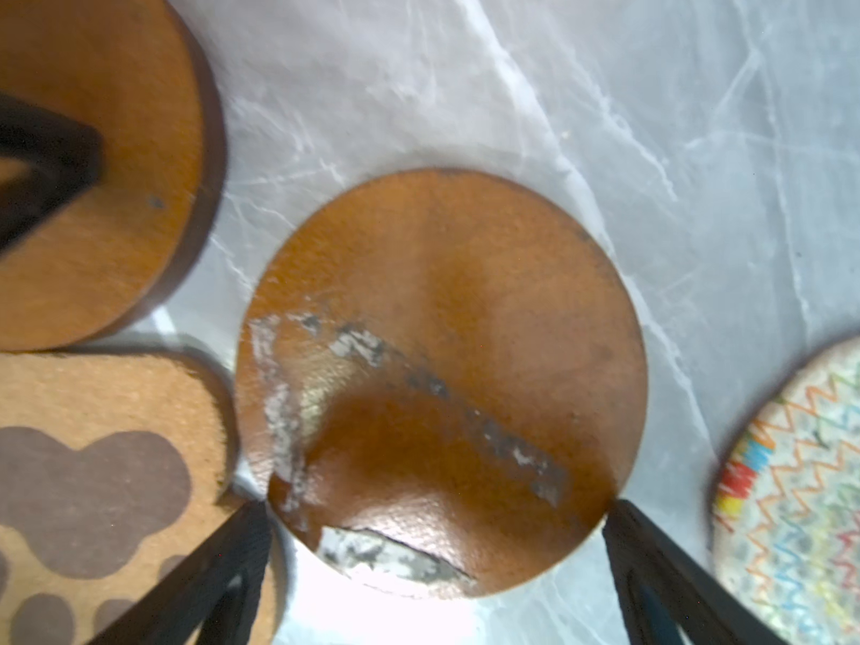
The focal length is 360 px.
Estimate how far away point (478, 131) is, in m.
0.10
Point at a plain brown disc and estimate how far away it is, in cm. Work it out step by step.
Pixel: (442, 381)
Endpoints: (263, 276), (621, 487)
Size in the image = √((621 - 263)² + (487 - 276)²) = 416 px
Actual size ≈ 10.8 cm
Distance = focal length × actual size / size in the image = 360 × 10.8 / 416 = 9.3 cm
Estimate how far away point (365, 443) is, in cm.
9.7
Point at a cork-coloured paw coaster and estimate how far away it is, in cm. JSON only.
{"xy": [84, 446], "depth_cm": 10.6}
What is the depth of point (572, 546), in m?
0.10
